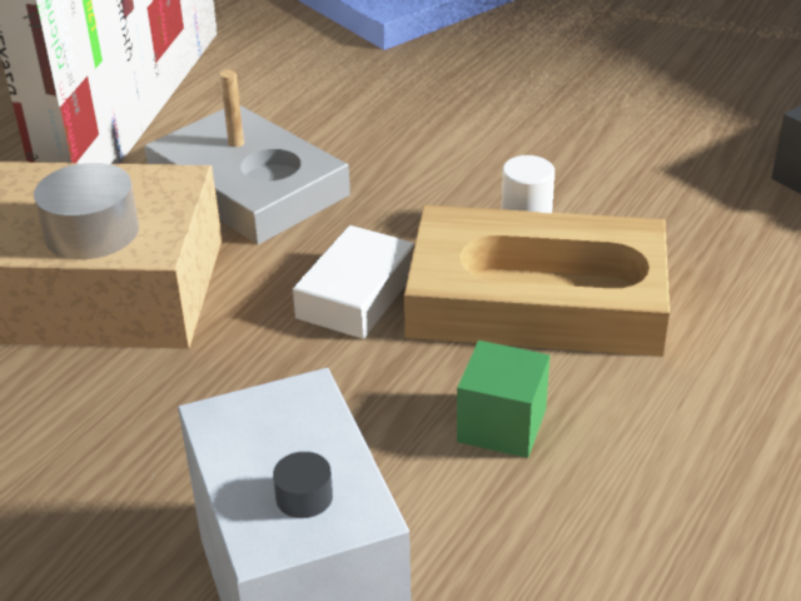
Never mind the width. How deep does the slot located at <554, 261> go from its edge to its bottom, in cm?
1.8
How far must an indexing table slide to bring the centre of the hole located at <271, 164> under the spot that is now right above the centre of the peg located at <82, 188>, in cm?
10.9
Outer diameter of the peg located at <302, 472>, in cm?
1.7
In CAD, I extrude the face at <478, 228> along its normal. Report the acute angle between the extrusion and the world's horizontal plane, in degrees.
90
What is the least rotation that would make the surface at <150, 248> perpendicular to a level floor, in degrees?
90
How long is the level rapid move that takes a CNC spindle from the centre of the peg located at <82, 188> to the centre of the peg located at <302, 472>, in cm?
19.9
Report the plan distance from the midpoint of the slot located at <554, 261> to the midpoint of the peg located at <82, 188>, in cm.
19.3
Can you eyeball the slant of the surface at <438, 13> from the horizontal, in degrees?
89
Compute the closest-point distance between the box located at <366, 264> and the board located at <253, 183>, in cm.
3.7
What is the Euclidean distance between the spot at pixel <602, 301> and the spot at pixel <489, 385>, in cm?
7.3
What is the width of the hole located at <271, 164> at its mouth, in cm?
2.9
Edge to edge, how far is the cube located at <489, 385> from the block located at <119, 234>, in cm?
12.3
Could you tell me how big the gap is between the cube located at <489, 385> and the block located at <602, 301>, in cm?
3.1
